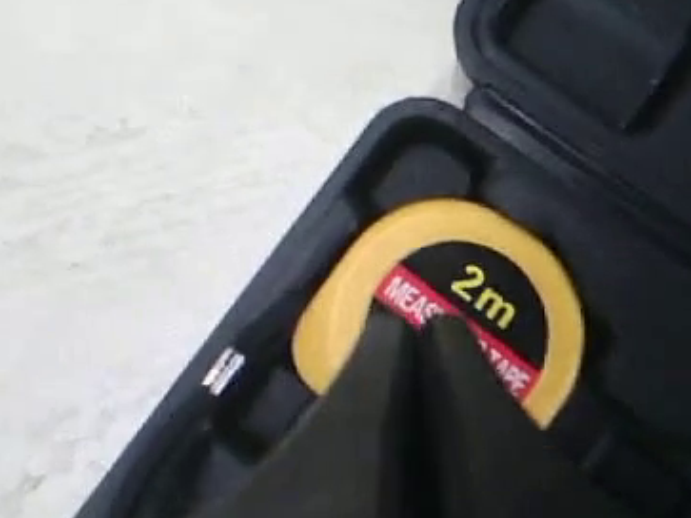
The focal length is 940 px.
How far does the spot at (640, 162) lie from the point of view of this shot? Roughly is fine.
21 cm, roughly.
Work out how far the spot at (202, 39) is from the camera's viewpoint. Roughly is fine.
It's roughly 24 cm from the lens.
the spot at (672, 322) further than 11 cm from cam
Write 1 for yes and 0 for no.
1
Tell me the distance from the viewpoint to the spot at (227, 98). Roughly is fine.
The camera is 24 cm from the spot at (227, 98).
